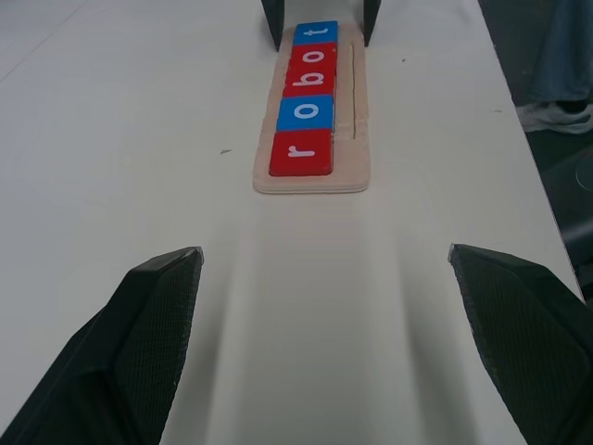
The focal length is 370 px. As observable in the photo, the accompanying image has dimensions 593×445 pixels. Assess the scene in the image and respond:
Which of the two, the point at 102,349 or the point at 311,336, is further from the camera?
the point at 311,336

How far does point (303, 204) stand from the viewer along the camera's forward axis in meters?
0.183

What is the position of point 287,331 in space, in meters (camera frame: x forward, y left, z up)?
(0.146, 0.004, -0.043)

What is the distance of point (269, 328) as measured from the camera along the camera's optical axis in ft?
0.484

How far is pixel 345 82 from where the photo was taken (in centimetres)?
23.1

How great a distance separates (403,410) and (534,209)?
0.109 metres

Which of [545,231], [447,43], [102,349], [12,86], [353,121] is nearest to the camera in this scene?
[102,349]

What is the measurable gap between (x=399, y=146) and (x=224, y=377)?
0.144 metres

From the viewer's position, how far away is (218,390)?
0.445ft

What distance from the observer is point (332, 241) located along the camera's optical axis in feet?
0.551

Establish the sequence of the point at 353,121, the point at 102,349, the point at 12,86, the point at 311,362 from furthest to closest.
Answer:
the point at 12,86, the point at 353,121, the point at 311,362, the point at 102,349

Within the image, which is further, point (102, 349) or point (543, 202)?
point (543, 202)

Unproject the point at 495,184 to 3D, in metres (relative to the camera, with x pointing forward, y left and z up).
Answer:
(0.176, -0.096, 0.019)

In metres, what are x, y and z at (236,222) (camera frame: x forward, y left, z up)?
(0.181, 0.030, 0.001)

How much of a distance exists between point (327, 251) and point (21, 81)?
301mm

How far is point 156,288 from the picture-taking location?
7.4 cm

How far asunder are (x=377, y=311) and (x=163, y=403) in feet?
0.304

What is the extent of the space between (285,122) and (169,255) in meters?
0.129

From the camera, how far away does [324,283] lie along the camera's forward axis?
0.513 ft

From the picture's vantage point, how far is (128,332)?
2.49 inches

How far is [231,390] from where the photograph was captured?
0.443ft

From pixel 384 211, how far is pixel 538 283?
105 millimetres

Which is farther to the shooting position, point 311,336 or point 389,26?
point 389,26
